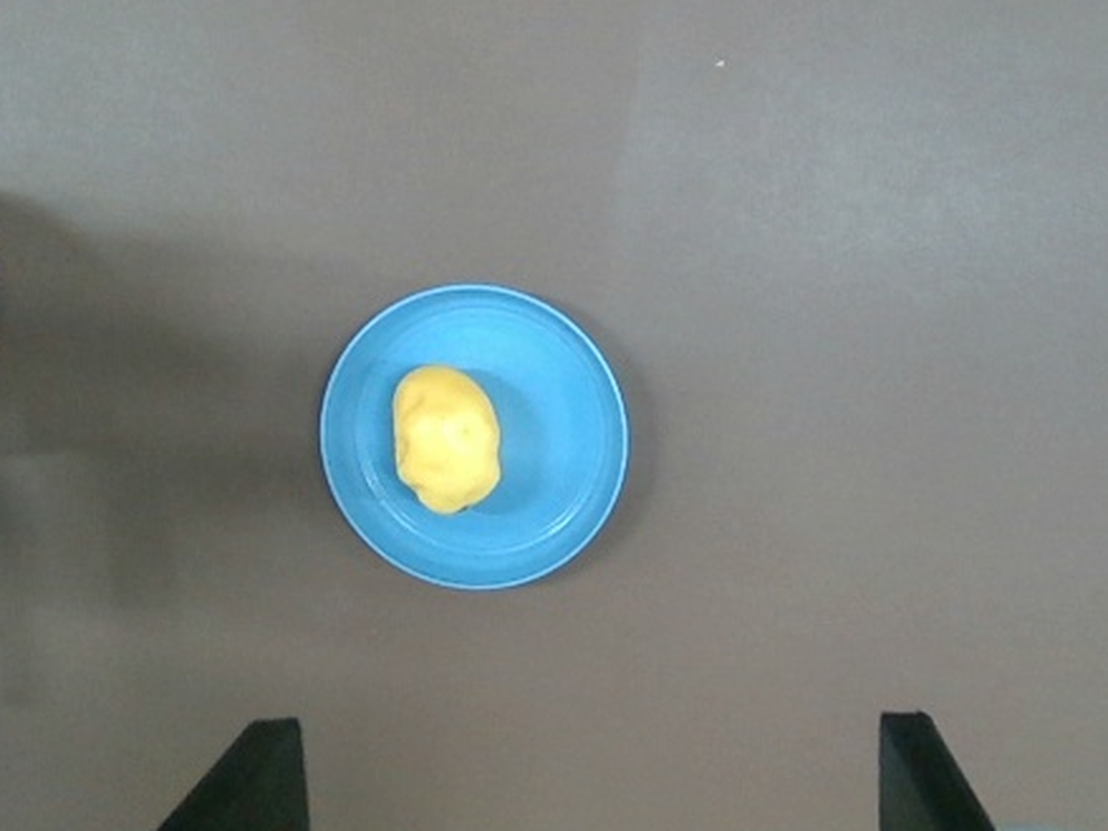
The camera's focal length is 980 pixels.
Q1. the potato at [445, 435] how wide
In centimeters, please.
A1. 6.6 centimeters

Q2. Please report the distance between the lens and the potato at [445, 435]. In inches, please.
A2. 23.1 inches

